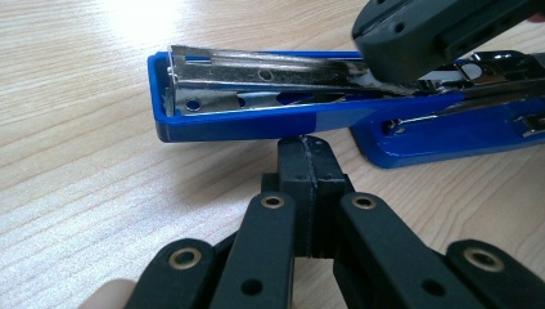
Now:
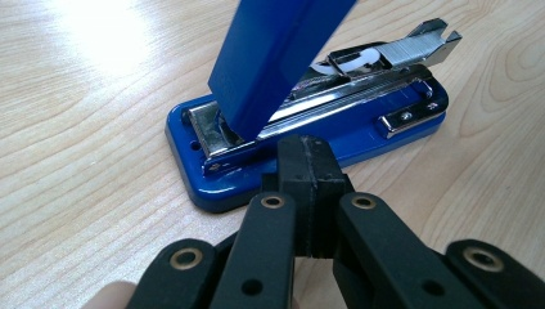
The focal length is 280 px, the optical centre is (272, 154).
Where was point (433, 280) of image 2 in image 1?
on the gripper
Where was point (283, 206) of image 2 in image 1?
on the gripper
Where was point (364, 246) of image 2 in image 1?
on the gripper
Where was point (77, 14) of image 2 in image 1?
out of view
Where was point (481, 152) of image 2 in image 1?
out of view
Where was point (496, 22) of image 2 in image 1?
out of view
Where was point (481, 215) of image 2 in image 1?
out of view
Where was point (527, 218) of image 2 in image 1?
out of view
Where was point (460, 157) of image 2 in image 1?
out of view
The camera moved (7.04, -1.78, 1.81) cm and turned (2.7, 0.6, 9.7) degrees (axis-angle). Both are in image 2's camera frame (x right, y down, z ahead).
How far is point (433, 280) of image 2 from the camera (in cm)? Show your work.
Same point in image 1: it moves with the camera, so can't triangulate
Depth: about 3.5 cm
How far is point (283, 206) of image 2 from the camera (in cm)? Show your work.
Same point in image 1: it moves with the camera, so can't triangulate
Depth: about 5.3 cm
